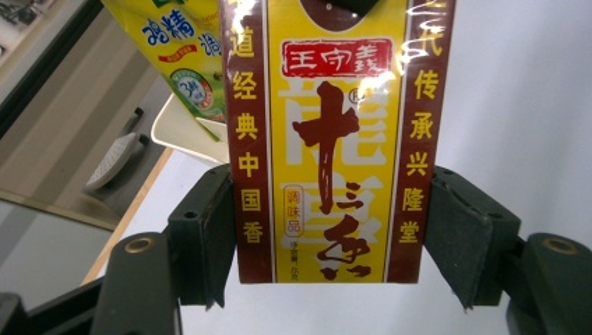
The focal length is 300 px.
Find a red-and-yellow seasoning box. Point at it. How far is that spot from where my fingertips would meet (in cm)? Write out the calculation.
Where the fingertips would meet: pixel (322, 187), depth: about 11.4 cm
Red-and-yellow seasoning box: pixel (335, 73), depth: about 7.2 cm
Forward = object depth - fingertip depth = 7.2 - 11.4 = -4.2 cm
Right of the fingertips: about 0.0 cm
Down from the fingertips: about -3.0 cm
Straight-line distance = sqrt(forward^2 + right^2 + down^2) = sqrt((-4.2)^2 + 0.0^2 + (-3.0)^2) = 5.2 cm
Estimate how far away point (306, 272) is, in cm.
8.6
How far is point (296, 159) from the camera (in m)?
0.079
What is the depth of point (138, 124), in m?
1.929
